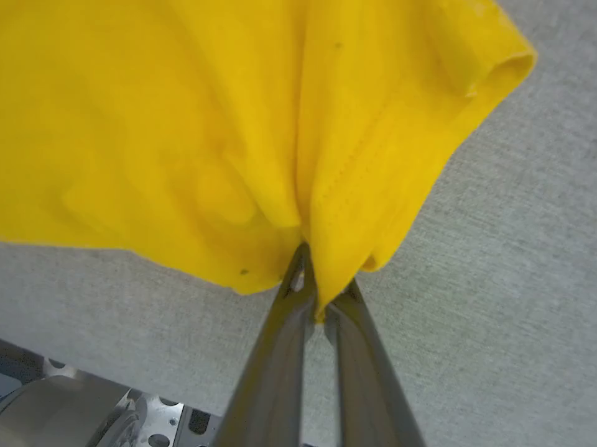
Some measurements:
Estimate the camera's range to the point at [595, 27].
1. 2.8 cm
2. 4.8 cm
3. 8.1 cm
3
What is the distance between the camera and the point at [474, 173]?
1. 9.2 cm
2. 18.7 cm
1
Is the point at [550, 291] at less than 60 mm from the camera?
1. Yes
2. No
2
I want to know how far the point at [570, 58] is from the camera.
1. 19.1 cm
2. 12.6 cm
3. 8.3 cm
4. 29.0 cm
3
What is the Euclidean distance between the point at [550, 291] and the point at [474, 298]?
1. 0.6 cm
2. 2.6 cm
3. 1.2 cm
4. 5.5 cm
2
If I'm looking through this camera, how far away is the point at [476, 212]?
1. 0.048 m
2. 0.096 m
2
